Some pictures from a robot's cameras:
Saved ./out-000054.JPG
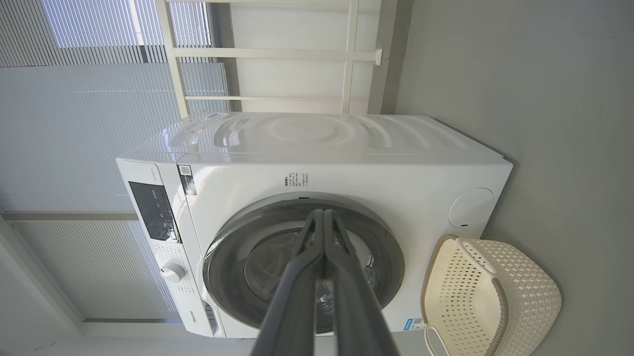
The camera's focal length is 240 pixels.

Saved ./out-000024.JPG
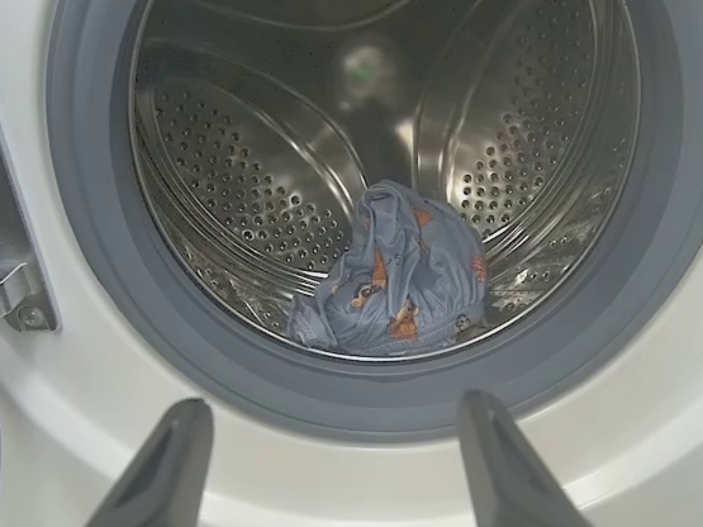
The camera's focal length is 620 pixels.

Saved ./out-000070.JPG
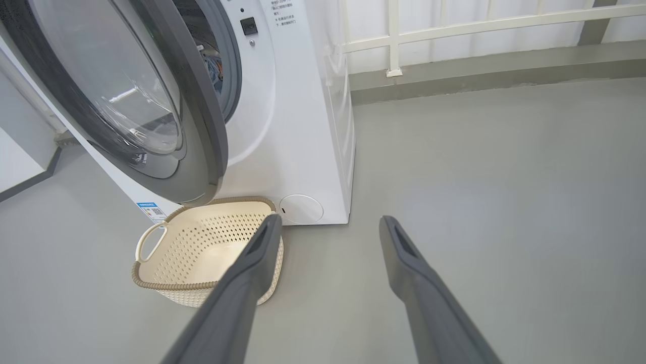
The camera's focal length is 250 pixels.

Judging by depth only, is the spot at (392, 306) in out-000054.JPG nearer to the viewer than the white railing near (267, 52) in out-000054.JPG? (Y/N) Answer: Y
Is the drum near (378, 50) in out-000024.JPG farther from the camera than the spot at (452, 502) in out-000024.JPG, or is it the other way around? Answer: The drum near (378, 50) in out-000024.JPG
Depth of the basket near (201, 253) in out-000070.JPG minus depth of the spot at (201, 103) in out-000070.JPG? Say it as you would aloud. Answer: Three hundred sixty-nine millimetres
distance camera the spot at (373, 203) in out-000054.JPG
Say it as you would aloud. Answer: Four hundred ninety-eight millimetres
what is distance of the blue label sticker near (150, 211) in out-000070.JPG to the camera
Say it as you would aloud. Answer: Six hundred sixty-two millimetres
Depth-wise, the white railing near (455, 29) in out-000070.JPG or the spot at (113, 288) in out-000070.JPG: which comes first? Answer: The spot at (113, 288) in out-000070.JPG
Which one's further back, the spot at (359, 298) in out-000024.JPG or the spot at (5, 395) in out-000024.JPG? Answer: The spot at (359, 298) in out-000024.JPG
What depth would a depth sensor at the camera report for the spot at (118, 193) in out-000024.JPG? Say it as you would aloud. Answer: Two hundred ninety-three millimetres
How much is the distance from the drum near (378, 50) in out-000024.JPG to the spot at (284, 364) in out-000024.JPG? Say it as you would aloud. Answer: Three hundred six millimetres
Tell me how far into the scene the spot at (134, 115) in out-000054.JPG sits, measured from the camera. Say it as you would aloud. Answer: One thousand two hundred thirty-eight millimetres
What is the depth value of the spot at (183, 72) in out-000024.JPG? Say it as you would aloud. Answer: Five hundred forty-six millimetres
